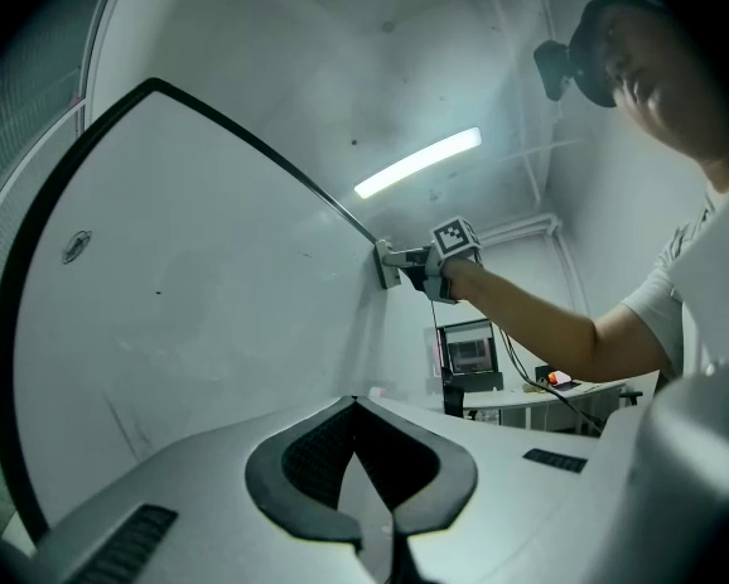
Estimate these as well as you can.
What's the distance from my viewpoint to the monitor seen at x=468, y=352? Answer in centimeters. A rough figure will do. 269 centimeters.
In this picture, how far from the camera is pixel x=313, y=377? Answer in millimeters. 206 millimeters.
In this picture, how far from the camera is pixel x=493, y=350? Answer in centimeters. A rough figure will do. 246 centimeters.
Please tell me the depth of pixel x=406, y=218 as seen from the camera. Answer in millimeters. 2635 millimeters.
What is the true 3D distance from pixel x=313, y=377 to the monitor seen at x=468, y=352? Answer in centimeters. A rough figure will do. 311 centimeters.
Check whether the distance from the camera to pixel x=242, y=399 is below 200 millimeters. Yes.
